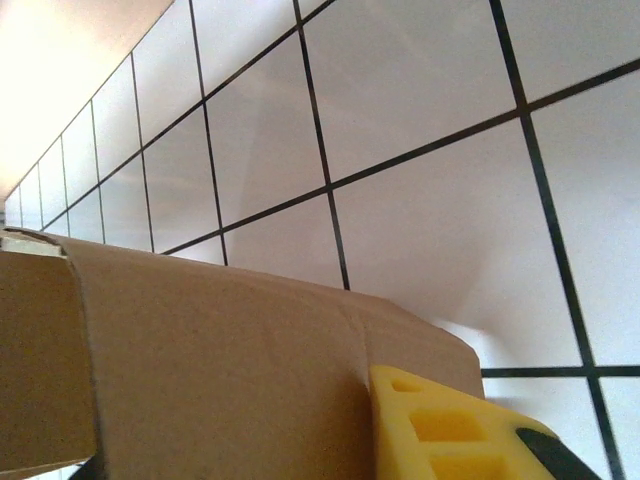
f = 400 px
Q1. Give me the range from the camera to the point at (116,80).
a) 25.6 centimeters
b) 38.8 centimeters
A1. b)

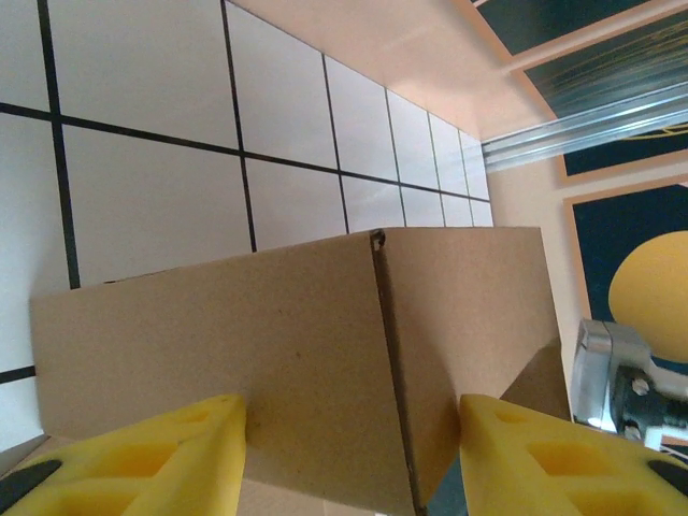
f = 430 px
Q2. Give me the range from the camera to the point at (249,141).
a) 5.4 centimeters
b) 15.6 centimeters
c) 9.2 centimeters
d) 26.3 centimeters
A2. d)

